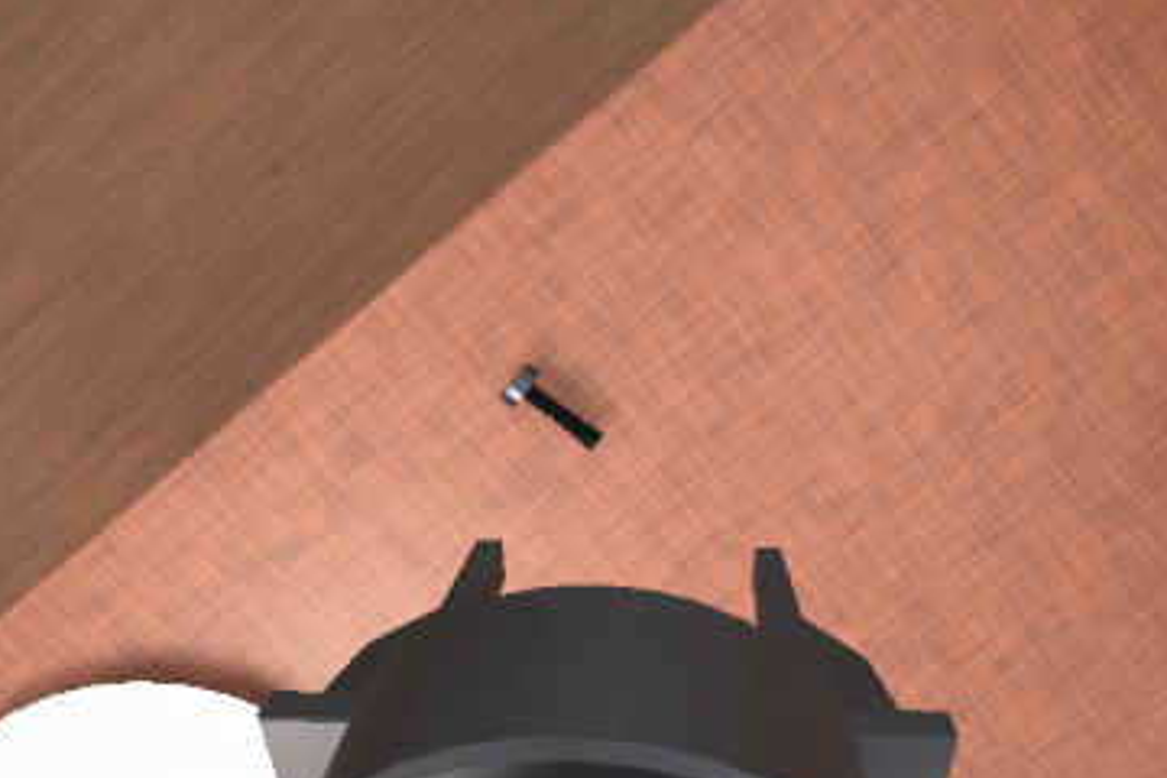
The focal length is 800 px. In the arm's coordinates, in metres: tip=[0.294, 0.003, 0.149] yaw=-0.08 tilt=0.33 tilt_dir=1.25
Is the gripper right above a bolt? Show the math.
Bolt: at (549, 406)
Going straight down, the gripper lands at: (620, 405)
Offset right in the picture ≈ -0.034 m
Offset up in the picture ≈ 0.001 m
Picture right, in the arm's axes = (cos(yaw), sin(yaw)) = (cos(-0.08), sin(-0.08)) = (0.997, -0.080)
Picture up, in the arm's axes = (-sin(yaw), cos(yaw)) = (0.080, 0.997)
Move = offset right × picture right + offset up × picture up = -0.034 × (0.997, -0.080) + 0.001 × (0.080, 0.997) = (-0.034, 0.004) m
New position = tip + move = (0.294, 0.003) + (-0.034, 0.004) = (0.260, 0.007) m
Length of the move = √((-0.034)² + 0.004²) = 0.034 m
Lined up (within 0.02 m)? 0.034 ≥ 0.02, so no
